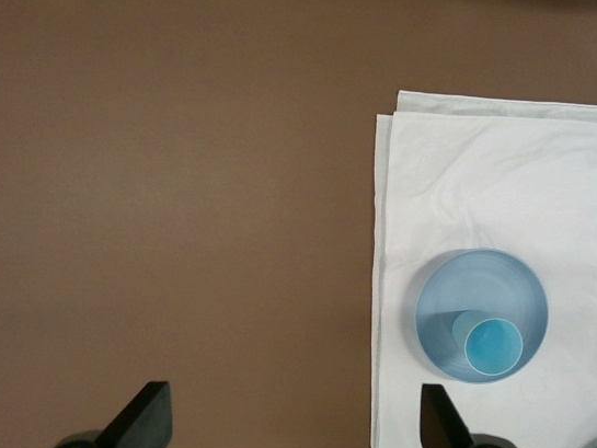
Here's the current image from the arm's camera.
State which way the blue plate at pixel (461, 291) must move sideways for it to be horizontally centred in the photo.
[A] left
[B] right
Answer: A
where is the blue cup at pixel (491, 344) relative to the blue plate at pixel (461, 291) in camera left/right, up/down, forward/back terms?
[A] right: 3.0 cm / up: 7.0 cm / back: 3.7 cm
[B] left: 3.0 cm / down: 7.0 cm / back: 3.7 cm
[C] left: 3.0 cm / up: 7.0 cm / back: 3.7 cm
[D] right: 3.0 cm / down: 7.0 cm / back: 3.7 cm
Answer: D
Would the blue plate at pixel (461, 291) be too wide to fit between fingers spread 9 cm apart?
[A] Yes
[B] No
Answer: A
